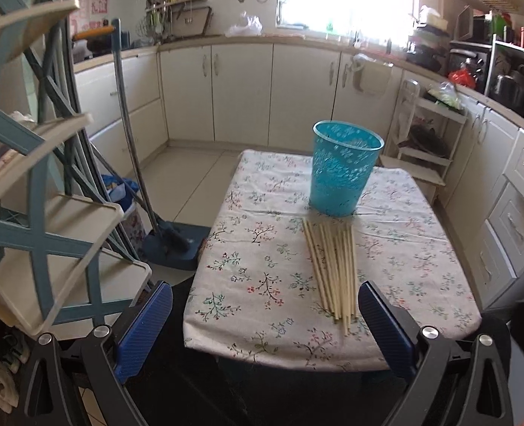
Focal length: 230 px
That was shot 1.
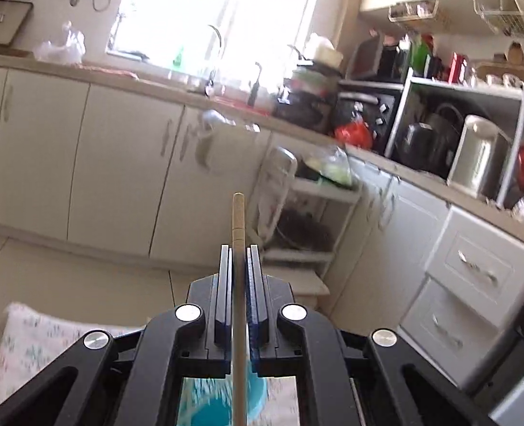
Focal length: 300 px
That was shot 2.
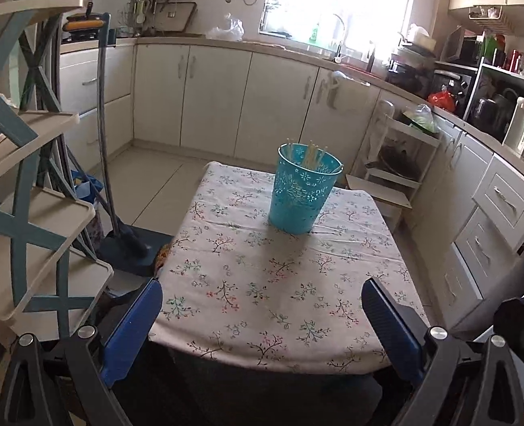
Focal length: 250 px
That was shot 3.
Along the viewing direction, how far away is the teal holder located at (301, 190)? 0.461 m.
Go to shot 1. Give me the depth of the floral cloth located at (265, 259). 0.365 m.
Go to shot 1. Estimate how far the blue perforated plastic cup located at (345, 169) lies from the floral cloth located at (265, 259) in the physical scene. 0.202 m.
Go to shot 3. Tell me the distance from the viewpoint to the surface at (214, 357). 0.289 m.
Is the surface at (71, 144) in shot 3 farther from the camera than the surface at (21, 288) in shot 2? Yes.
